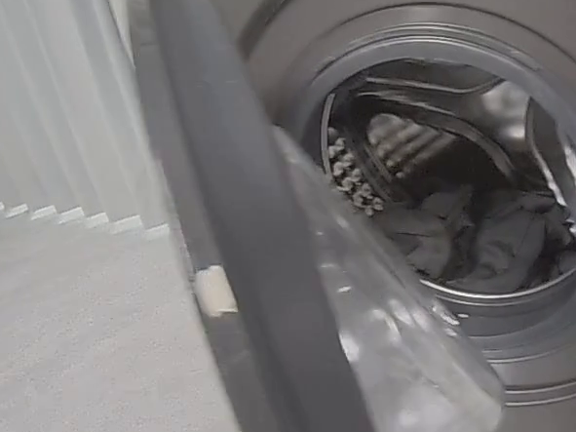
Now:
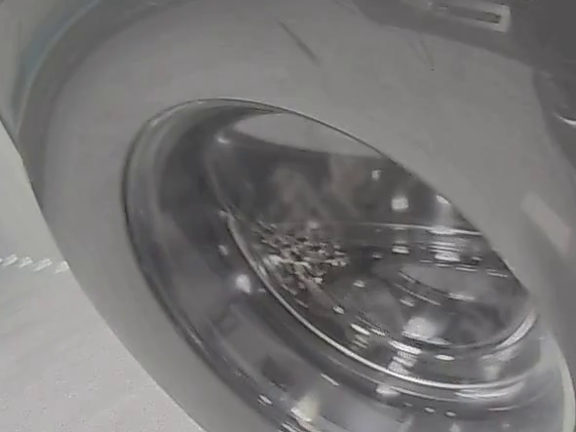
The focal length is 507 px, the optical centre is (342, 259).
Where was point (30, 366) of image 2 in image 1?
[12, 303]
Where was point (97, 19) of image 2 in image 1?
out of view
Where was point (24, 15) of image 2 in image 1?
out of view
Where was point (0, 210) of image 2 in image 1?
out of view
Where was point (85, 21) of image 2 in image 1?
out of view
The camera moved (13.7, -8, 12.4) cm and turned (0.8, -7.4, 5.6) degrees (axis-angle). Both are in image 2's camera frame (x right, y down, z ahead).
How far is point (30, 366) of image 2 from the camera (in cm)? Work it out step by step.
In image 1: (12, 303)
Lens distortion: too large to triangulate
Estimated depth: about 136.1 cm
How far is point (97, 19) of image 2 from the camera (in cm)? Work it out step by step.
In image 1: out of view, so can't triangulate
Estimated depth: about 24.4 cm
